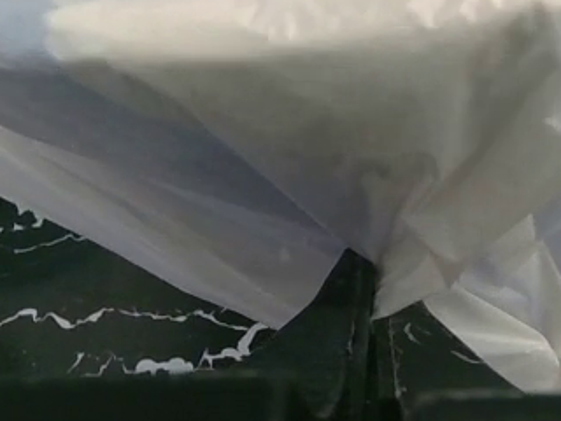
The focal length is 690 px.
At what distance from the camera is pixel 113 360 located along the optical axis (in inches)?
13.78

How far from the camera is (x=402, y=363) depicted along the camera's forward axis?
0.088m

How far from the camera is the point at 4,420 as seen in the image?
36 millimetres

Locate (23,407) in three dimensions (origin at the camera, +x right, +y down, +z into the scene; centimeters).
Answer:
(-1.3, 1.0, 3.7)

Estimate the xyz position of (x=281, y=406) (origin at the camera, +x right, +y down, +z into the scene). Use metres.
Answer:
(0.000, 0.010, 0.037)

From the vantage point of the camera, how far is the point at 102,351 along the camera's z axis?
353mm

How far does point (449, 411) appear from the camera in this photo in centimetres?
3.6

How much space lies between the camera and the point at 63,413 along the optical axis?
0.036m

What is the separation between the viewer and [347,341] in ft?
0.319

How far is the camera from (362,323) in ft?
0.340

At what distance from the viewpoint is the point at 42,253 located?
0.378 metres
